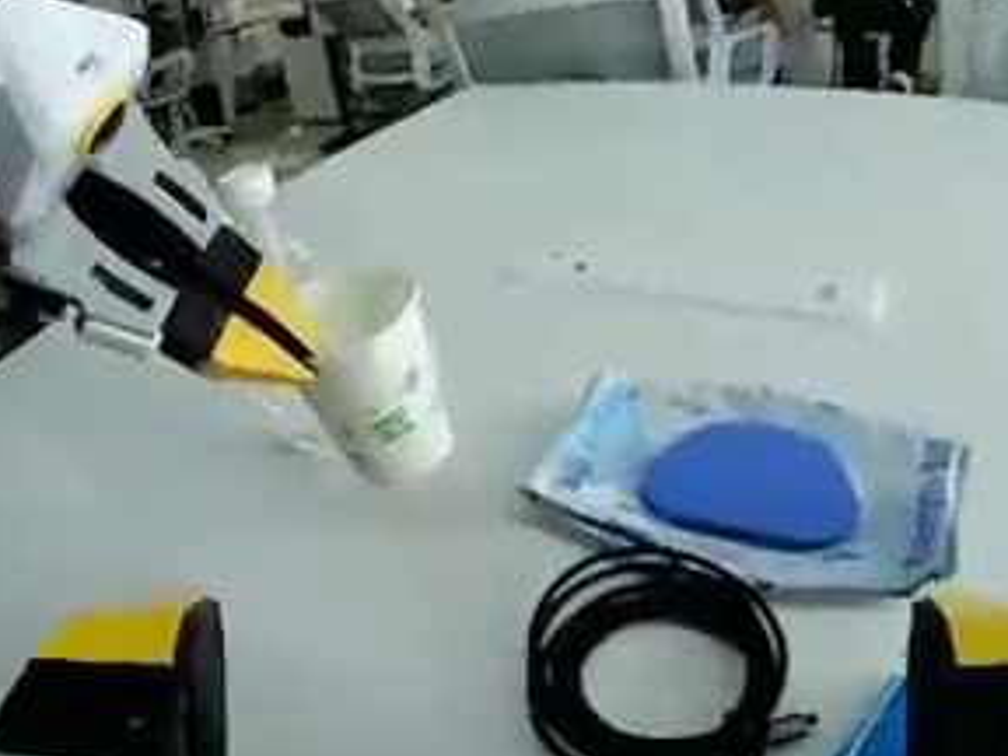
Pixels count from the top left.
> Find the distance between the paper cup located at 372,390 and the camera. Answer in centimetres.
31.2 cm
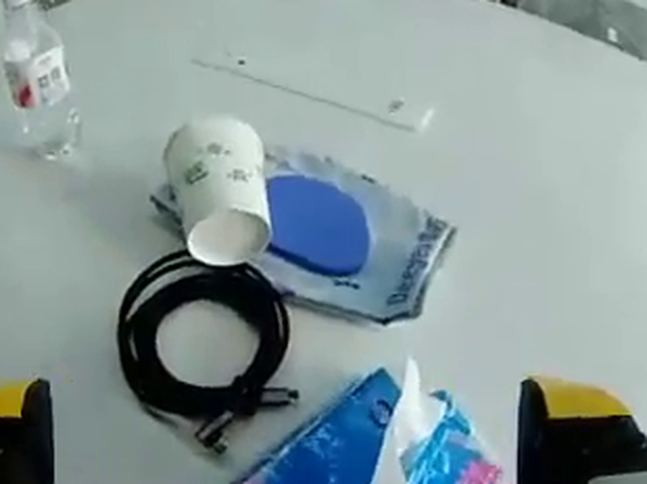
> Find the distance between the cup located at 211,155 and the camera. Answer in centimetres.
28.9 cm
